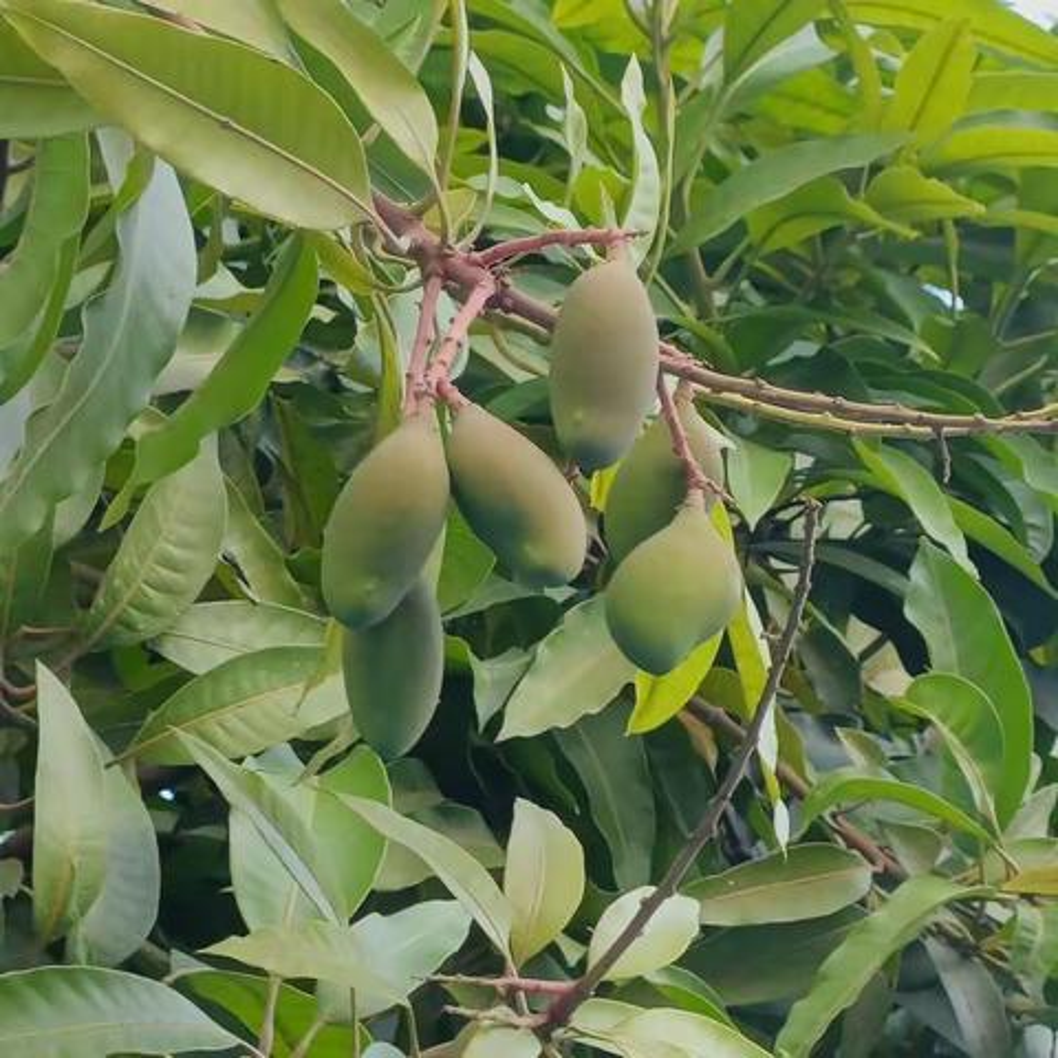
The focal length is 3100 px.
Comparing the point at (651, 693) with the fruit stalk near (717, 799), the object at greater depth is the point at (651, 693).
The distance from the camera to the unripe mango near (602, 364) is 1.20 m.
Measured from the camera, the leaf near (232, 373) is 1.40 m away.
